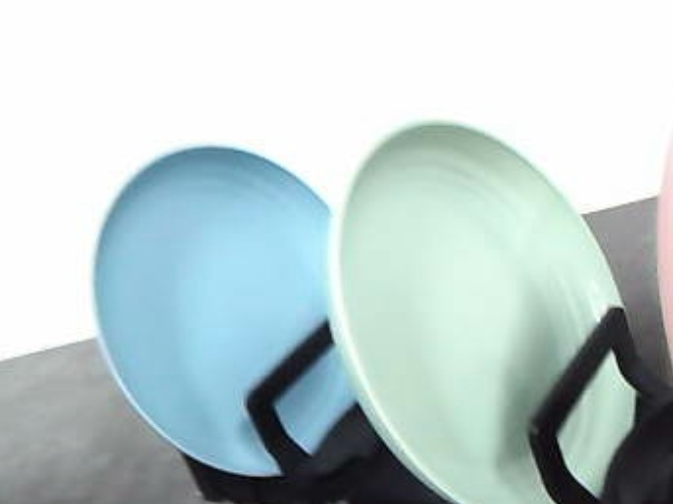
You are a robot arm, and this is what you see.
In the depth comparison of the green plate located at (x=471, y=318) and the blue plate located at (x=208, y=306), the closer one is the green plate.
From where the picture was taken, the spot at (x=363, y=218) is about 15.9 inches away.
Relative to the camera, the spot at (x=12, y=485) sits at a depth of 24.8 inches.
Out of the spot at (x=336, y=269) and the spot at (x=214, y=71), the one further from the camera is the spot at (x=214, y=71).
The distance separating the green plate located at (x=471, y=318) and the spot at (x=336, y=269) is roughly 4.2 inches.
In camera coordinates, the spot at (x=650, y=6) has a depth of 26.7 inches.
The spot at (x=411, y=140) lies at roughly 17.0 inches from the camera.
